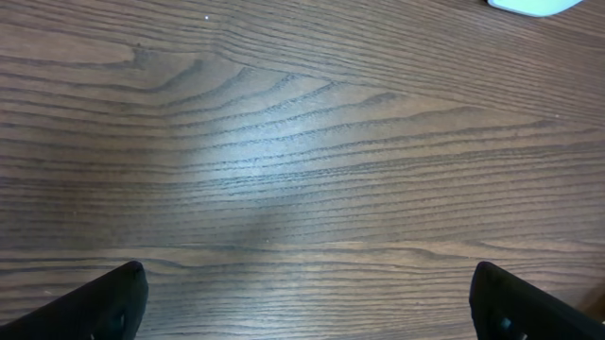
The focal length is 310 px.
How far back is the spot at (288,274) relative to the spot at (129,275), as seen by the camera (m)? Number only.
0.131

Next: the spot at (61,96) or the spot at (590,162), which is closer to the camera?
spot at (61,96)

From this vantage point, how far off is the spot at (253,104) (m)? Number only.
0.209

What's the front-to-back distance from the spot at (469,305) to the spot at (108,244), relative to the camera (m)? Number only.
0.100

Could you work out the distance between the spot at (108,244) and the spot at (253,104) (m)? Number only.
0.125

